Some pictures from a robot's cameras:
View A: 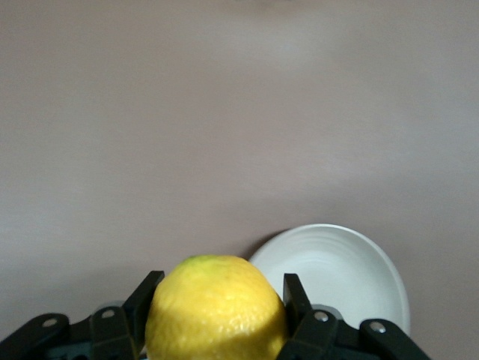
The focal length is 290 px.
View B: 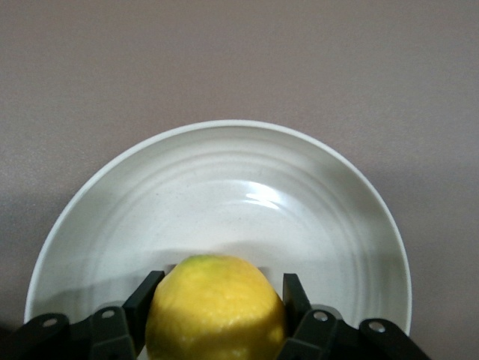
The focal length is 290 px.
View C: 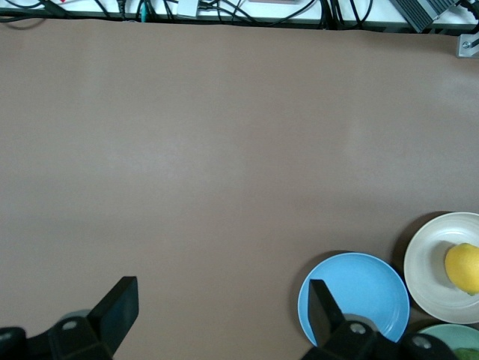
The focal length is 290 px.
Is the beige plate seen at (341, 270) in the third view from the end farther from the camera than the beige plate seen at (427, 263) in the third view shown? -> no
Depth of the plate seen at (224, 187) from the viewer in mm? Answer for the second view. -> 160
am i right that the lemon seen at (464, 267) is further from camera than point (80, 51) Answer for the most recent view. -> no
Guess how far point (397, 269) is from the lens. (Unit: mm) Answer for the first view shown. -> 345
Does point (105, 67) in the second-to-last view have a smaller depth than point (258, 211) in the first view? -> yes
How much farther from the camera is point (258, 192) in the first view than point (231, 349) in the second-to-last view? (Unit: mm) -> 219
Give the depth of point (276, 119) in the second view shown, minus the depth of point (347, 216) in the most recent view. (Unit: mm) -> -364
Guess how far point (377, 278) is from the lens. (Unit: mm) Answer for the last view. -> 527
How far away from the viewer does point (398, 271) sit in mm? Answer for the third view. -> 535
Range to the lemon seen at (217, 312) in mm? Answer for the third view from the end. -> 116
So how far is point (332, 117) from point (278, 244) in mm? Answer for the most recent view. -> 259
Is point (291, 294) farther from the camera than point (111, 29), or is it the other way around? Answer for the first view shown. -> point (111, 29)
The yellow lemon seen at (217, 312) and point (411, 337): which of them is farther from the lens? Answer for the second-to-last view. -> point (411, 337)
